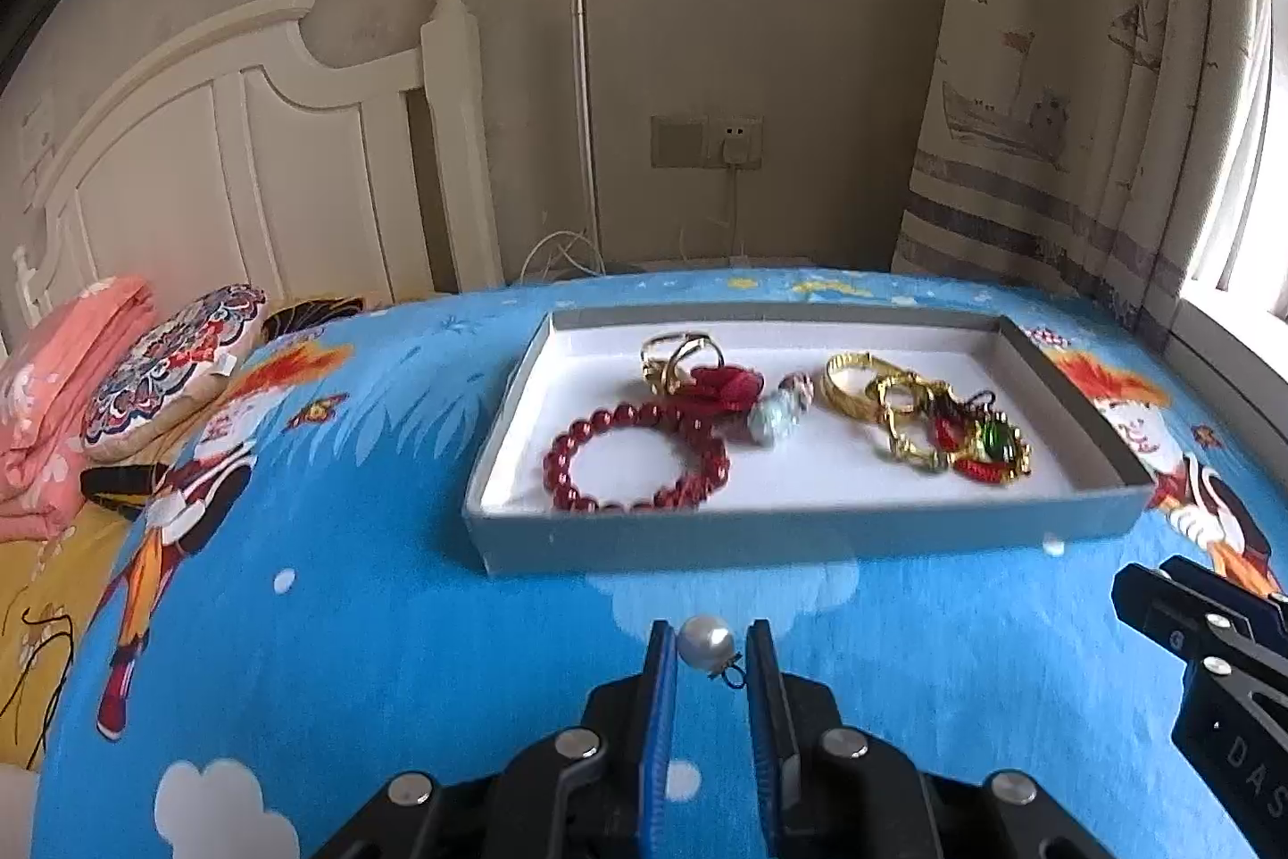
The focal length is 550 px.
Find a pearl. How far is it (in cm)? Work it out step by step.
Pixel: (706, 640)
Endpoints: (685, 622), (729, 666)
Size in the image = √((729 - 685)² + (666 - 622)²) = 62 px
Real size ≈ 1.4 cm
Depth = focal length × real size / size in the image = 550 × 1.4 / 62 = 12.4 cm
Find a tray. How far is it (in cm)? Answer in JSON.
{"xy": [766, 515], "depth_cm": 18.1}
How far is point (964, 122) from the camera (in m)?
0.493
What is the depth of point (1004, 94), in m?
0.435
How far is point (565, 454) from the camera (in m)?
0.234
